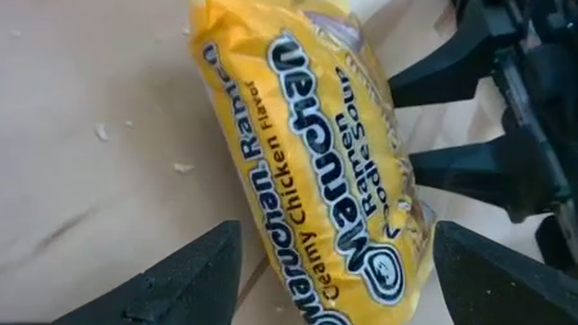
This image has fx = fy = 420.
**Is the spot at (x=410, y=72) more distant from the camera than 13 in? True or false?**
false

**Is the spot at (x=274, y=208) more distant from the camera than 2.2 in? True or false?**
true

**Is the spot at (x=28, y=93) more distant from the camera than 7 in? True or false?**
false

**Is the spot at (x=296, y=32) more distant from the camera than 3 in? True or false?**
true

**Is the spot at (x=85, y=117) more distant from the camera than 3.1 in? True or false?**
true

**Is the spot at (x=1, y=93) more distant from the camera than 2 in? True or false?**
true

